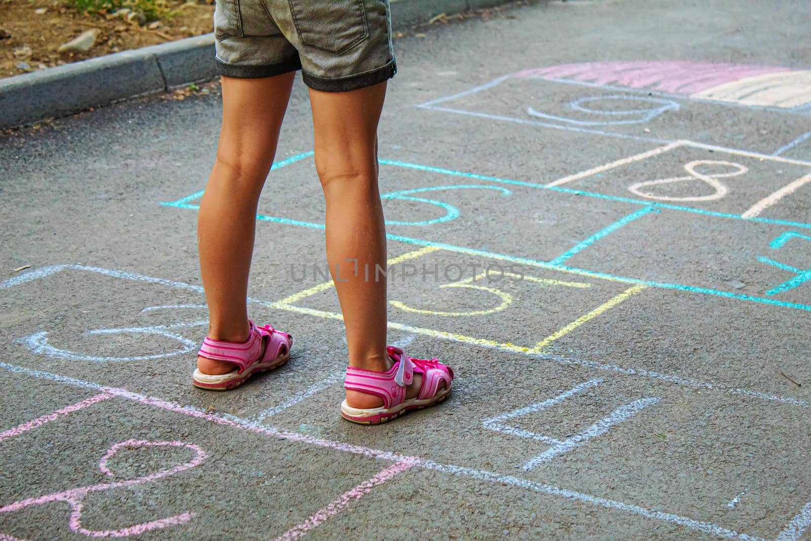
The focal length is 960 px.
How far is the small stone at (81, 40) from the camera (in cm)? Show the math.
Edge pixels: (58, 51), (97, 29)
True span ≈ 32.0 cm
Span in pixels = √((97 - 58)² + (51 - 29)²) = 45 px
Distance from the camera = focal length × true span / span in pixels = 960 × 32.0 / 45 = 682.7 cm
